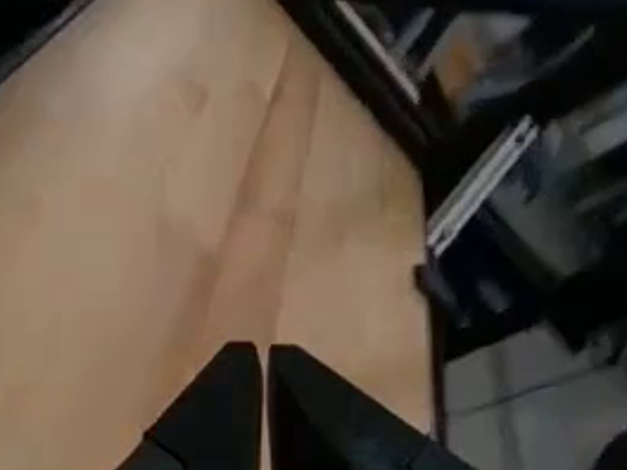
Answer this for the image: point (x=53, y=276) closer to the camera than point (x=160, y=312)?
yes
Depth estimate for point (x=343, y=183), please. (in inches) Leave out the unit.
23.6
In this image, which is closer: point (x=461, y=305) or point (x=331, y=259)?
point (x=331, y=259)
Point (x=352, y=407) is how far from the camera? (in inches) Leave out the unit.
3.3
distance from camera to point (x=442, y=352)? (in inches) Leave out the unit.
23.6
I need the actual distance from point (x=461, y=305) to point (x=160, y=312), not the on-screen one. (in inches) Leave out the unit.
19.8
